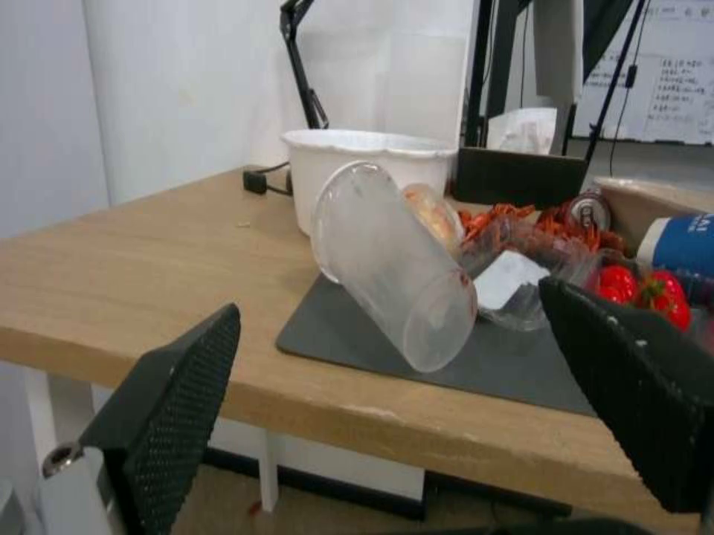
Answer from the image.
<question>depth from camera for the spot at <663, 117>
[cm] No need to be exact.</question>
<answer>Approximately 218 cm</answer>
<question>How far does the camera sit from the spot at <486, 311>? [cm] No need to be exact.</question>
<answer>Approximately 26 cm</answer>
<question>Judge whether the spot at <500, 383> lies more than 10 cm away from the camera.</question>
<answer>Yes</answer>
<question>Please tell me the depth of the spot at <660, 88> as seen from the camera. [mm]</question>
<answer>Approximately 2145 mm</answer>
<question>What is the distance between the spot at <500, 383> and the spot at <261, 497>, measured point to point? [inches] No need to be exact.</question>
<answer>Approximately 38 in</answer>
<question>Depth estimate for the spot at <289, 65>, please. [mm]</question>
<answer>Approximately 800 mm</answer>
